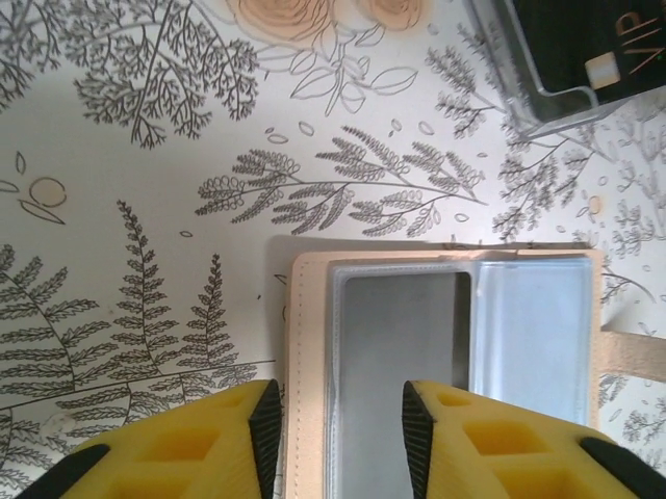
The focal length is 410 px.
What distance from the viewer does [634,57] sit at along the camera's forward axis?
137 millimetres

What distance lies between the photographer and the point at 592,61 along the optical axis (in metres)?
0.14

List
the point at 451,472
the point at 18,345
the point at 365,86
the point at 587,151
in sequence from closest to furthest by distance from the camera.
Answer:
the point at 451,472, the point at 18,345, the point at 365,86, the point at 587,151

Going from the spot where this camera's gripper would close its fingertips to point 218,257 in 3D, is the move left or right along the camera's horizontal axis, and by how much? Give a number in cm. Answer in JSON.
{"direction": "left", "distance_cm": 3.6}

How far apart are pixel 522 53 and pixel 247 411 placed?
16.3 cm

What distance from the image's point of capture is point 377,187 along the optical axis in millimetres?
141

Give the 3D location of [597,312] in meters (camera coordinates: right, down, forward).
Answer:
(0.125, 0.030, 0.192)

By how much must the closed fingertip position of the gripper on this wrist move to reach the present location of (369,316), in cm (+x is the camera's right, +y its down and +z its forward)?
(0.9, -1.3, 3.7)

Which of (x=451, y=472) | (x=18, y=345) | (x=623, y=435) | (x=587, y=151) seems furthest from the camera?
(x=623, y=435)

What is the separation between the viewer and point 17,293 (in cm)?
9.6

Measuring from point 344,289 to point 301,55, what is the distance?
0.07 meters

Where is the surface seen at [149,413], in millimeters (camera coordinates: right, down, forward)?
(-51, 45, 111)

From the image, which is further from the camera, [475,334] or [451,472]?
[475,334]

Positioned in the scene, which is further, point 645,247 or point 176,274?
point 645,247

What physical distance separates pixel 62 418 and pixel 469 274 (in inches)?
5.19

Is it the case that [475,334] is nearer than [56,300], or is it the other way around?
[56,300]

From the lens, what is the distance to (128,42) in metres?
0.10

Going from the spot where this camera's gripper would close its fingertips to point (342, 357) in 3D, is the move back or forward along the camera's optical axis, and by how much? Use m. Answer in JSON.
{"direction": "forward", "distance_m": 0.033}

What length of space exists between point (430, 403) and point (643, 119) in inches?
8.79

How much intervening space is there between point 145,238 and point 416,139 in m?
0.10

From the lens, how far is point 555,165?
0.18 metres

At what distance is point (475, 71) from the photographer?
15.9cm

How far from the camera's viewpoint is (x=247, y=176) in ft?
0.40

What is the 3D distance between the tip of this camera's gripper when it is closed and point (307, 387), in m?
0.03

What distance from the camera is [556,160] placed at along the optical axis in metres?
0.18

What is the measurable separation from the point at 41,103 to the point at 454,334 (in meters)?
0.14

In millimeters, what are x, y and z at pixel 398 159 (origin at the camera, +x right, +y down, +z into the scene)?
(22, -32, 144)
